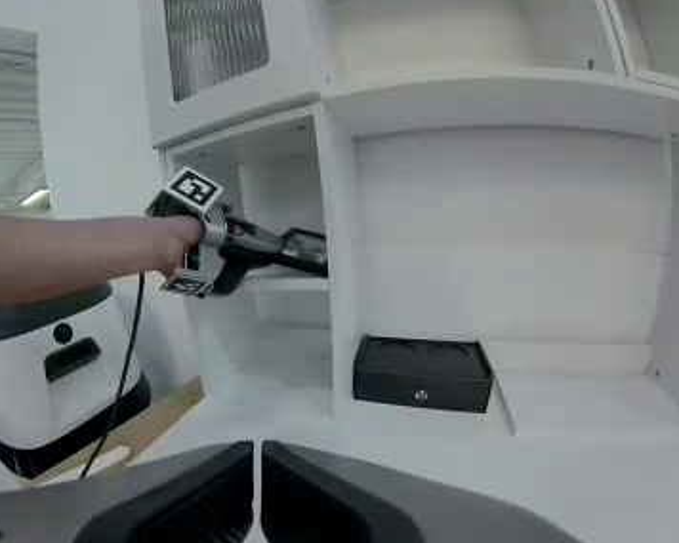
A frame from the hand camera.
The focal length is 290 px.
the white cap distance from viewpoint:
Can't see any white cap
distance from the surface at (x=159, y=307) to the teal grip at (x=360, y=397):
No teal grip in this image
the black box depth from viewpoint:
19.7 inches
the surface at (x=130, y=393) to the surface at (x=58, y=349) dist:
11.3 inches
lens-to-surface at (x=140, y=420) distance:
20.5 inches
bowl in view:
No
